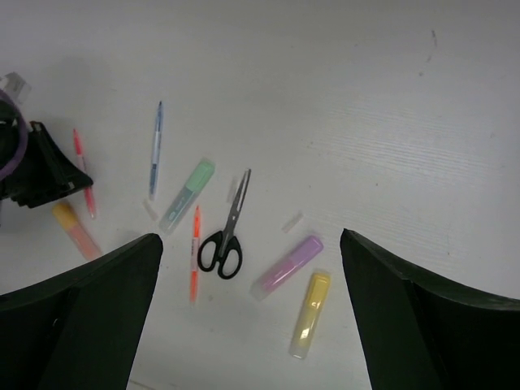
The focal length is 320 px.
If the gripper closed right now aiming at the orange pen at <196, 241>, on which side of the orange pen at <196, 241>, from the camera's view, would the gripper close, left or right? Right.
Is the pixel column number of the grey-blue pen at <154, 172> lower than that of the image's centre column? Yes.
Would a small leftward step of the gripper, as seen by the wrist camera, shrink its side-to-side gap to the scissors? Yes.
